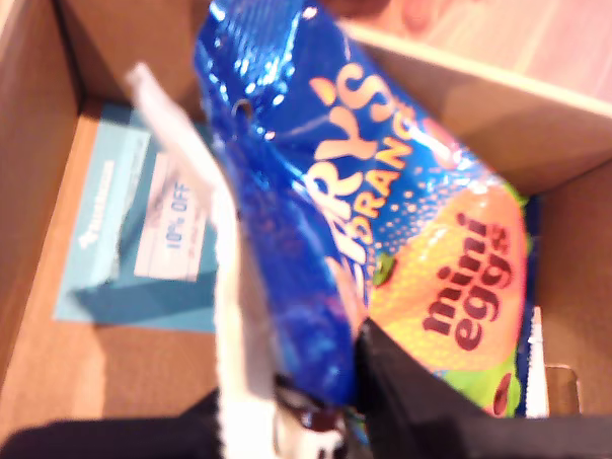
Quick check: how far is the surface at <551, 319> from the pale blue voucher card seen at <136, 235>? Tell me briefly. Around 0.174 m, point to point.
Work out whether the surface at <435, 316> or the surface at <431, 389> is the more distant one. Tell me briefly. The surface at <435, 316>, I'd say.
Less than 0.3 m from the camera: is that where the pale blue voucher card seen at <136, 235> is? yes
